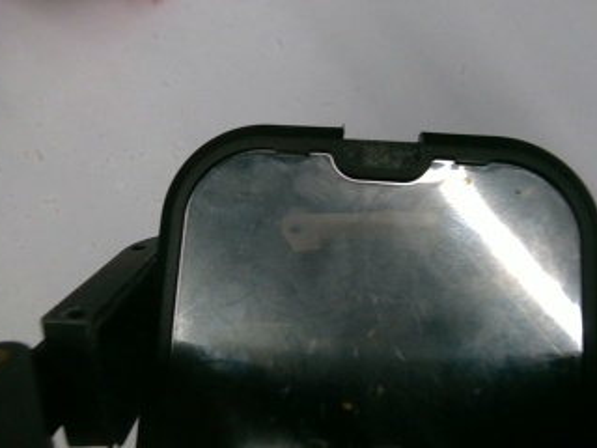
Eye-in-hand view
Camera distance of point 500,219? 2.9 inches
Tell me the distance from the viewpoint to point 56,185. 6.5 inches
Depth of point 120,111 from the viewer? 6.6 inches
